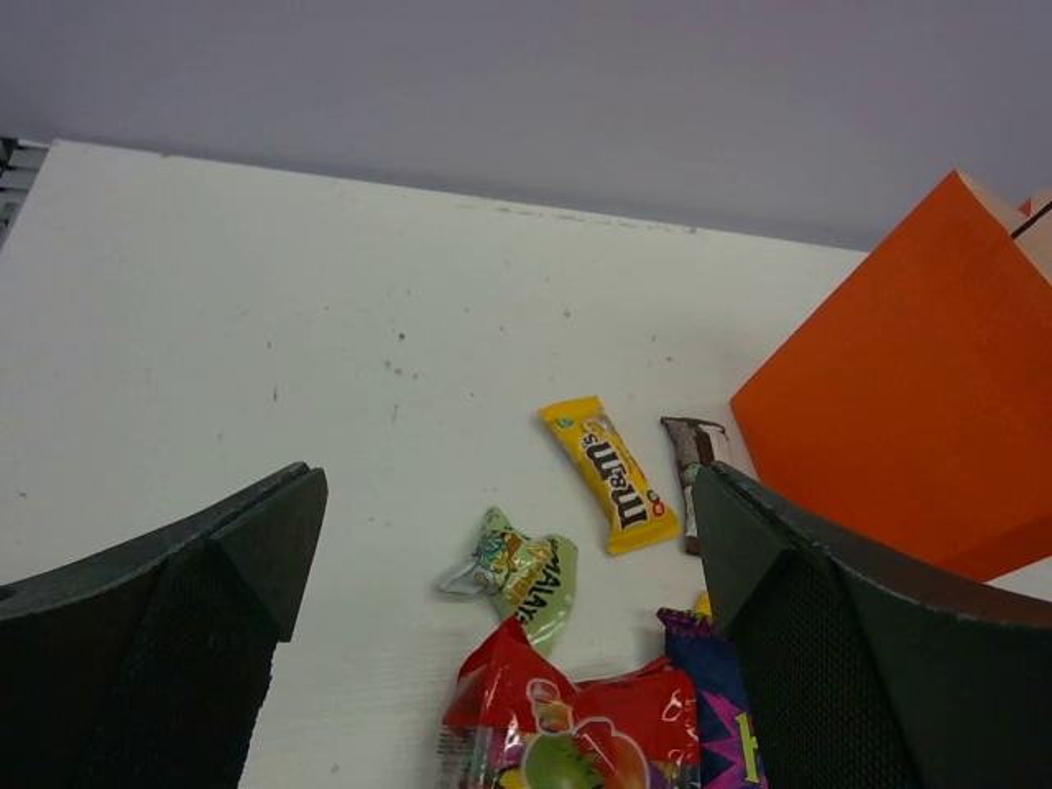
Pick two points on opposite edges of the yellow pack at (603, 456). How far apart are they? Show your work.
True span ≈ 13.4 cm
Opposite edges: (575, 399), (648, 545)
Span in pixels = √((648 − 575)² + (545 − 399)²) = 163 px
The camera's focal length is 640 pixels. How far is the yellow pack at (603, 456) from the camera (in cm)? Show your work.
Depth = focal length × true span ÷ span in pixels = 640 × 13.4 ÷ 163 = 52.6 cm
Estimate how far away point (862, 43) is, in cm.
63.0
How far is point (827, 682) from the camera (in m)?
0.079
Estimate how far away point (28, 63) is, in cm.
52.7
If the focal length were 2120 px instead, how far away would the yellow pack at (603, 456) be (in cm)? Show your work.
Depth = focal length × true span ÷ span in pixels = 2120 × 13.4 ÷ 163 = 174.3 cm
